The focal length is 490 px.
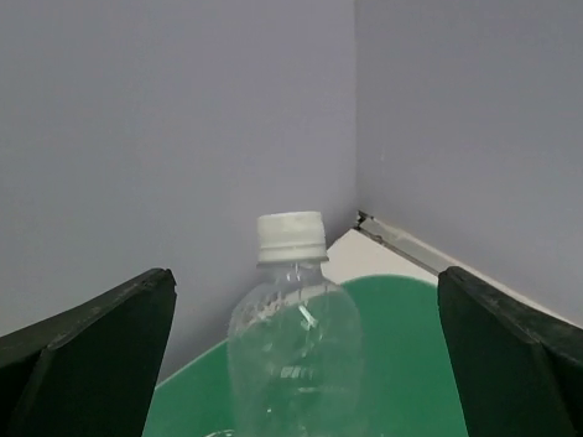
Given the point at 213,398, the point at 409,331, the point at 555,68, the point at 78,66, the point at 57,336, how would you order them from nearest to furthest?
1. the point at 57,336
2. the point at 213,398
3. the point at 409,331
4. the point at 78,66
5. the point at 555,68

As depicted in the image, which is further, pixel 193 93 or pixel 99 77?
pixel 193 93

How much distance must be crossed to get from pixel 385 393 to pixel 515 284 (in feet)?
1.001

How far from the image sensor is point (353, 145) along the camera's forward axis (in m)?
0.625

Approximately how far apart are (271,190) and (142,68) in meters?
0.211

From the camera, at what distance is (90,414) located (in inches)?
3.96

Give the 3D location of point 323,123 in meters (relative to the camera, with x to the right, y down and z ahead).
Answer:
(0.038, -0.110, 0.559)

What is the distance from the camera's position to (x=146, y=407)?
13.3 centimetres

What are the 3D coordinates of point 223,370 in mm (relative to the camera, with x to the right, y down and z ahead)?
(-36, 82, 263)

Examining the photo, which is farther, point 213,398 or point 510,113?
point 510,113

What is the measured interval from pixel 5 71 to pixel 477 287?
30.9cm

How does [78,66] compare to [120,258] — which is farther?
[120,258]

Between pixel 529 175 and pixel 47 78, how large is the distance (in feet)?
1.381

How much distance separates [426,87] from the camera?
49.8 cm

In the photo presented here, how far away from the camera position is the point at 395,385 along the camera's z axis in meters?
0.323

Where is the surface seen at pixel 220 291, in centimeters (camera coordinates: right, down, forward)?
(-7.9, 8.3, 55.7)

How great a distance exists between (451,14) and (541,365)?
0.426 metres

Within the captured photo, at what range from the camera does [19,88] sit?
317mm

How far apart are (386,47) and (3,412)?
19.79 inches

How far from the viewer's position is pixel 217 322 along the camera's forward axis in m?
0.575

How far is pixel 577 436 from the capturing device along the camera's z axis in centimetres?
6.7

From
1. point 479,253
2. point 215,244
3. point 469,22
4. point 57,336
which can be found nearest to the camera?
point 57,336

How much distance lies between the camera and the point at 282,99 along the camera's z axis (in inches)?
19.42
